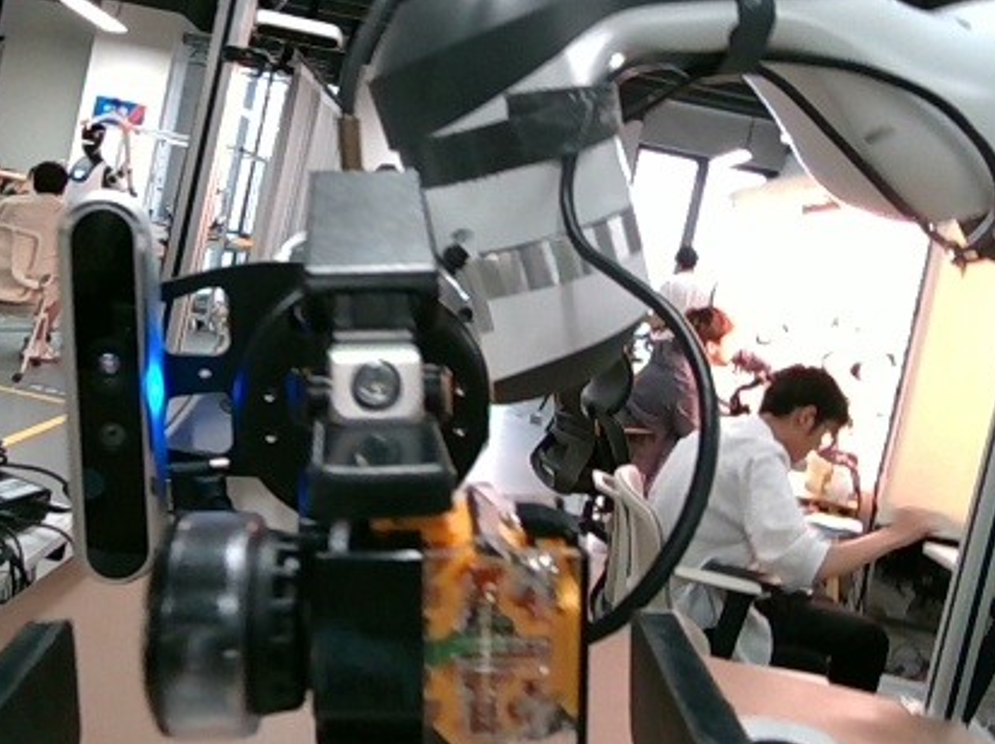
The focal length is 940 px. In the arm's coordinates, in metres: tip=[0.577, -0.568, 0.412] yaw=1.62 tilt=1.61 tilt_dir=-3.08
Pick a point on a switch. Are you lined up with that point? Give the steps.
Switch: at (425, 641)
Where the gripper would land if lowered straight down: below the image
Error right in the image ≈ 0.014 m
Error up in the image ≈ 0.017 m
Image right, in the arm's axes = (cos(yaw), sin(yaw)) = (cos(1.62), sin(1.62)) = (-0.049, 0.999)
Image up, in the arm's axes = (-sin(yaw), cos(yaw)) = (-0.999, -0.049)
Move = error right × image right + error up × image up = 0.014 × (-0.049, 0.999) + 0.017 × (-0.999, -0.049) = (-0.018, 0.013) m
Target = tip + move = (0.577, -0.568) + (-0.018, 0.013) = (0.559, -0.555) m
Length of the move = √((-0.018)² + 0.013²) = 0.022 m
Lined up (within 0.02 m)? 0.022 ≥ 0.02, so no
